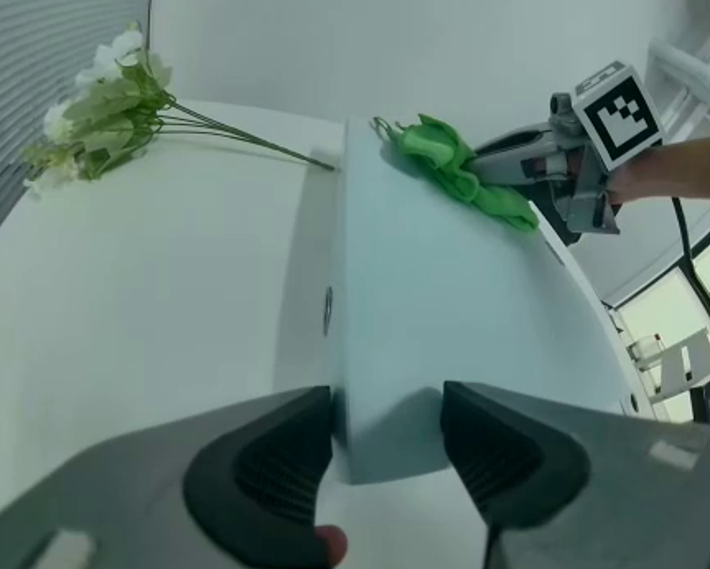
Is the spot at (242, 300) farther from the camera than the spot at (356, 271), or is it the other way around? The spot at (242, 300).
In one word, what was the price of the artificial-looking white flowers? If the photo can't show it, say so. Unknown
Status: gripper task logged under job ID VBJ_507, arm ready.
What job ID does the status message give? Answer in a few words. VBJ_507
I'm trying to figure out if the spot at (412, 310) or the spot at (264, 277) is closer to the camera. Which? The spot at (412, 310).
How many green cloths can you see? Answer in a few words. One green cloth
What's the z-distance of the cloth at (457, 169) from the camera? Measure in centimeters. Around 20.5 cm.
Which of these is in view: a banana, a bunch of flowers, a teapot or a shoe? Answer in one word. Flowers
